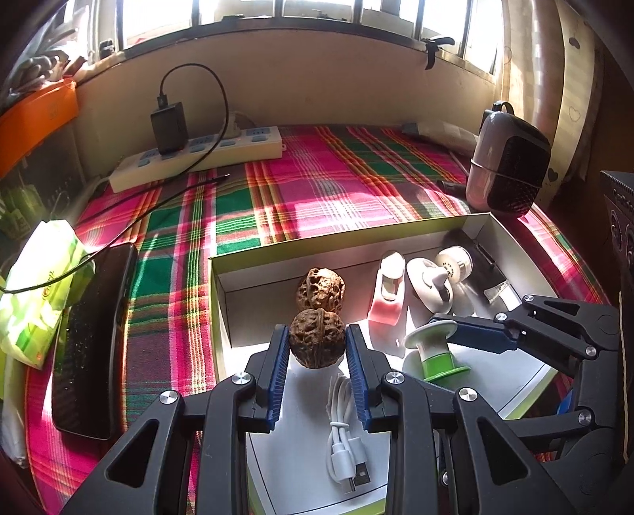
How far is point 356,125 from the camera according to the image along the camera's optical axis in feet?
1.379

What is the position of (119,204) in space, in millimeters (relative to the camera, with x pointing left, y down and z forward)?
(252, -83, 229)

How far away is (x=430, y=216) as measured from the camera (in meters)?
0.232

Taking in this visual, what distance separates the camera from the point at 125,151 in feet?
0.991

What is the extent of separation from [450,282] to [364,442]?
5.17 inches

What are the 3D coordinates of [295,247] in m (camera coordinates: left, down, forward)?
(0.013, -0.013, 0.146)

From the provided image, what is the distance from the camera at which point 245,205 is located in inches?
8.71

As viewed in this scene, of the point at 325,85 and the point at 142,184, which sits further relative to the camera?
the point at 325,85

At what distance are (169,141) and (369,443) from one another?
0.373m

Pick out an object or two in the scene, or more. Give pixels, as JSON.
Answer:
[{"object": "white cable", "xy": [343, 448]}]

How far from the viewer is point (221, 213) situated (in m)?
0.213

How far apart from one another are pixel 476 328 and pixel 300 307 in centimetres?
10.2

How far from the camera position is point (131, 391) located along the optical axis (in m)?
0.105

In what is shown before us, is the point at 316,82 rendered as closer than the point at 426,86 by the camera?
Yes

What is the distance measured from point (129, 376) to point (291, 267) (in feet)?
0.438

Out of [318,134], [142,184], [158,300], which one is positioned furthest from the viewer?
[318,134]

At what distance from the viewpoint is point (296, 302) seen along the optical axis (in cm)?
14.0

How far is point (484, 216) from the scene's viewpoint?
0.613ft
